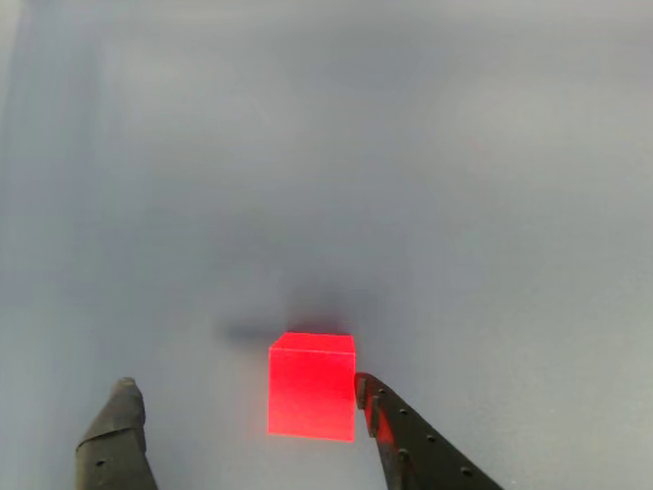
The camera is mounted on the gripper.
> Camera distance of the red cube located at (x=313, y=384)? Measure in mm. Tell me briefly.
115 mm, roughly.
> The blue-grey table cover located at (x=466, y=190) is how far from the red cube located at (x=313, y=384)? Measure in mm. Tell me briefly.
I get 124 mm.
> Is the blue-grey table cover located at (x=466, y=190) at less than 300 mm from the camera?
yes
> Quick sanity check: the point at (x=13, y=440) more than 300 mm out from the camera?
no
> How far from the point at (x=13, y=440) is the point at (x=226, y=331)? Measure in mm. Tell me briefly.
Somewhere around 133 mm.
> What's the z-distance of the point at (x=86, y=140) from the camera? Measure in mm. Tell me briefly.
160 mm.
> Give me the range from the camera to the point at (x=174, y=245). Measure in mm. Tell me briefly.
Depth: 157 mm.
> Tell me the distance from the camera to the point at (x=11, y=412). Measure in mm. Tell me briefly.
Estimated at 143 mm.
